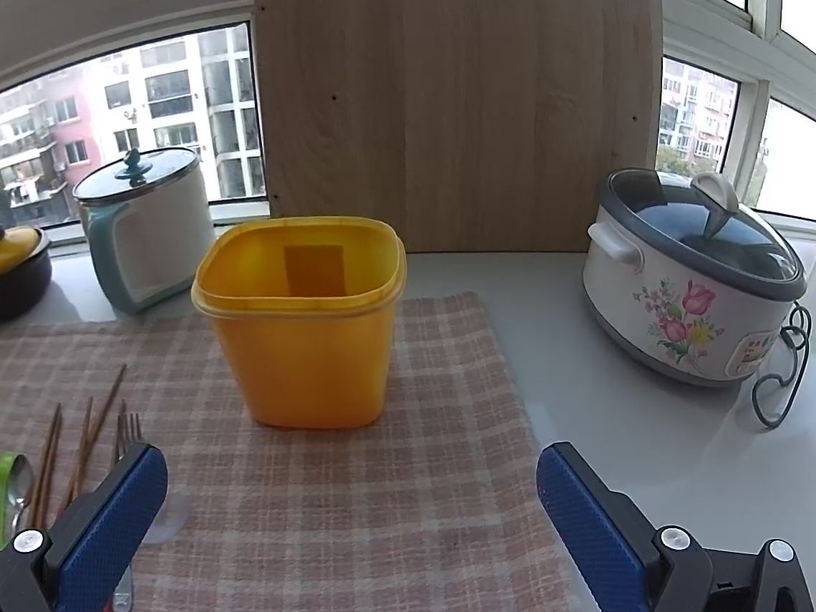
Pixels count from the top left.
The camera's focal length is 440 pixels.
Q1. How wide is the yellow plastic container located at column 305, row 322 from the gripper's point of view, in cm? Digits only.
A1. 12.2

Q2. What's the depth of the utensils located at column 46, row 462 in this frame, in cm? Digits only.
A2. 32.0

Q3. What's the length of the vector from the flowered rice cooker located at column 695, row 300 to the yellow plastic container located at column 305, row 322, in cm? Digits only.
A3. 33.2

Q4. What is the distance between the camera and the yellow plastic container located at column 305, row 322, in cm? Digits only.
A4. 27.1

